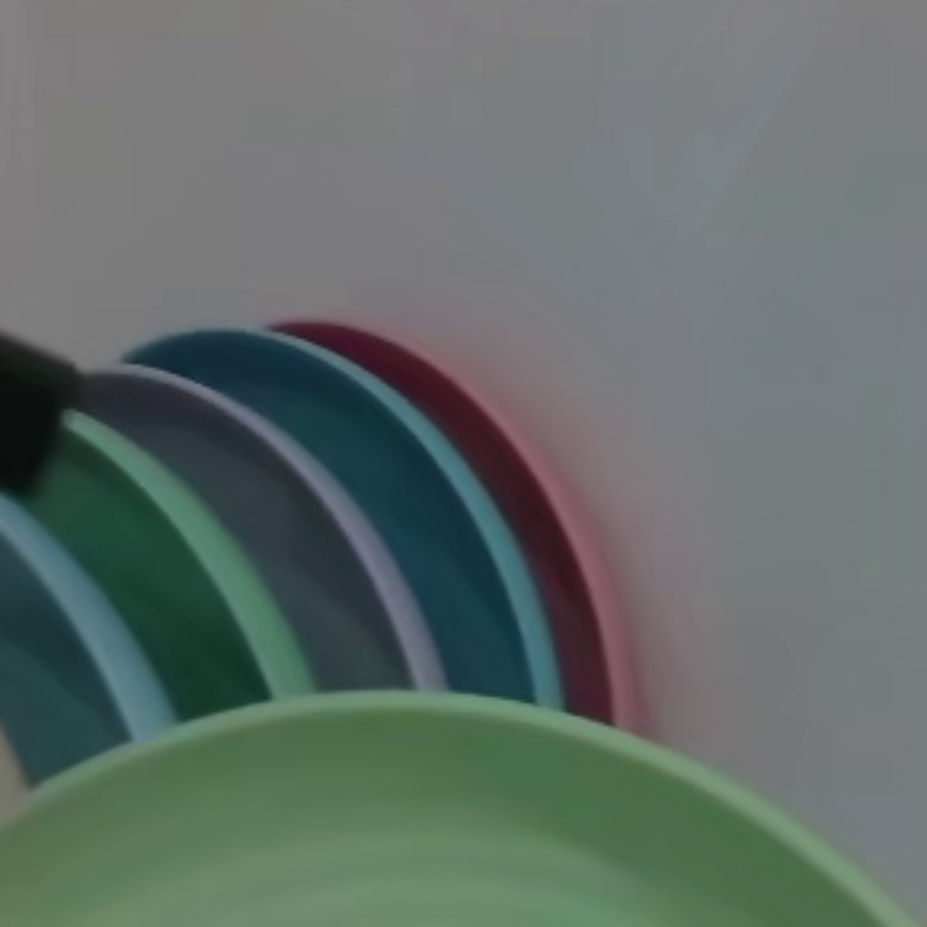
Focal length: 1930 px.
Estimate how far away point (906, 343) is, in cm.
42.9
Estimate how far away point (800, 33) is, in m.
0.421
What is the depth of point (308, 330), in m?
0.512
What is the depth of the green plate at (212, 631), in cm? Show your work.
True span ~ 2.6 cm
Opposite edges: (117, 607), (222, 530)
Span in pixels = sqrt((222 - 117)**2 + (607 - 530)**2) = 130 px
Distance = focal length * true span / span in pixels = 1930 * 2.6 / 130 = 38.6 cm
